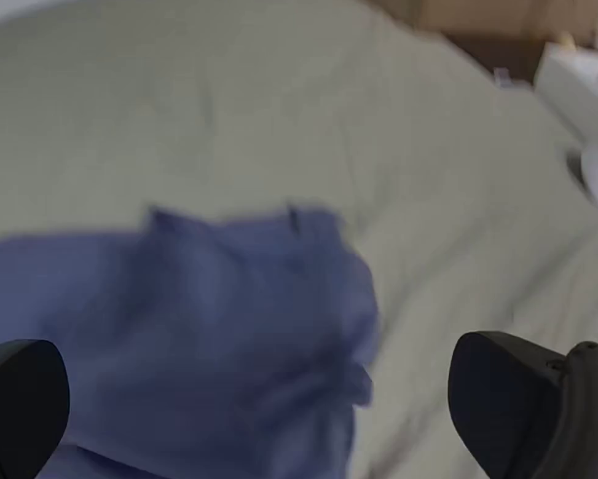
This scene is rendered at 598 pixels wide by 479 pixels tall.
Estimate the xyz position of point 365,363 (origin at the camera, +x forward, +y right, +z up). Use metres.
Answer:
(0.204, 0.041, -0.075)

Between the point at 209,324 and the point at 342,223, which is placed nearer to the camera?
the point at 209,324

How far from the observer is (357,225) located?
0.261 metres

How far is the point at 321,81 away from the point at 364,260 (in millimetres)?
234

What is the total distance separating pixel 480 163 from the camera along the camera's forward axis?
0.307 metres

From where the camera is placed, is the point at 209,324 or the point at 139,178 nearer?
the point at 209,324

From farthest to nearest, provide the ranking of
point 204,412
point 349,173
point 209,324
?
point 349,173 → point 209,324 → point 204,412

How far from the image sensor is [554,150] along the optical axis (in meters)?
0.327

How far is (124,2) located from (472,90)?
28.43 inches

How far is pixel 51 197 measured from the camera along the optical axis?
256mm

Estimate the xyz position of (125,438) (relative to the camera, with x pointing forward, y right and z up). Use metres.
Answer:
(0.162, -0.091, -0.116)

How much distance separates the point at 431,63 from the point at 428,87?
0.241 feet

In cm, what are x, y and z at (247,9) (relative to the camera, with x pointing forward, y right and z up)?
(51.8, -8.3, 40.1)

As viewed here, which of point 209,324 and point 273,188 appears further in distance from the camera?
point 273,188

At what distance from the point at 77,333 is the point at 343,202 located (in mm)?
215

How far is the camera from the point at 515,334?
212 mm

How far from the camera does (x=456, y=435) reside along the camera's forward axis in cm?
17.8

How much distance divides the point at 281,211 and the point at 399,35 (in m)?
0.398

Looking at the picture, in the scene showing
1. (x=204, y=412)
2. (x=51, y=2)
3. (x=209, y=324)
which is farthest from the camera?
(x=51, y=2)

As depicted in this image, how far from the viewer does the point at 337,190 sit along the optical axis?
27.9cm

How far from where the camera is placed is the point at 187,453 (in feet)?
0.536

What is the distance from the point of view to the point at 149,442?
0.164 meters

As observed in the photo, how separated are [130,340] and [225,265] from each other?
0.079 metres
